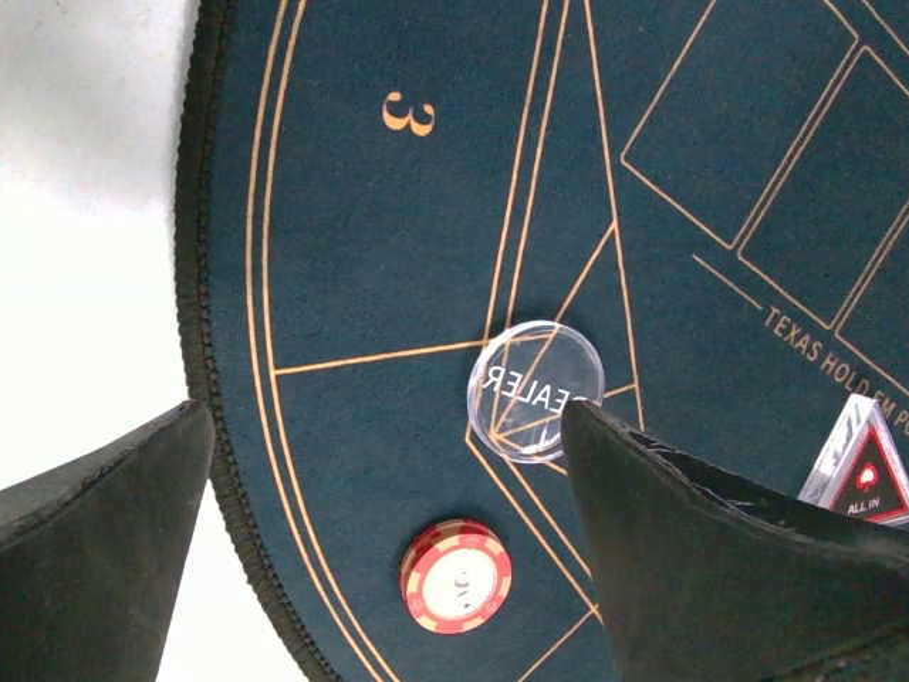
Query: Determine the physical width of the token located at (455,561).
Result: 39 mm
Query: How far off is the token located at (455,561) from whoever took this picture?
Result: 214 mm
